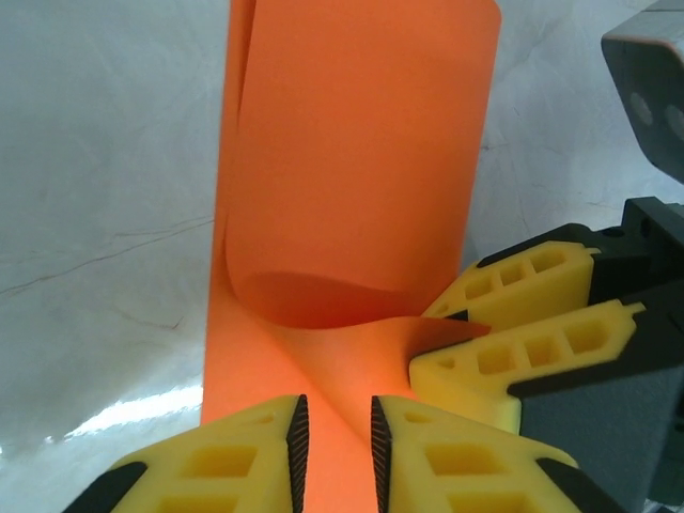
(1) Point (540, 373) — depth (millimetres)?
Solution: Close to 104 millimetres.
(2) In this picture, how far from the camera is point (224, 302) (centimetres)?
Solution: About 11.4 centimetres from the camera.
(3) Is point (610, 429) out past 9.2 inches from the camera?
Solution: No
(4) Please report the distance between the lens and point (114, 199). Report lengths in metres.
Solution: Somewhere near 0.094 metres.
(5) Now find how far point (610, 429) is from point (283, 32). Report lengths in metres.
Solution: It's about 0.128 metres.
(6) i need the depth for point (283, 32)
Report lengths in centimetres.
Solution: That's 11.0 centimetres.
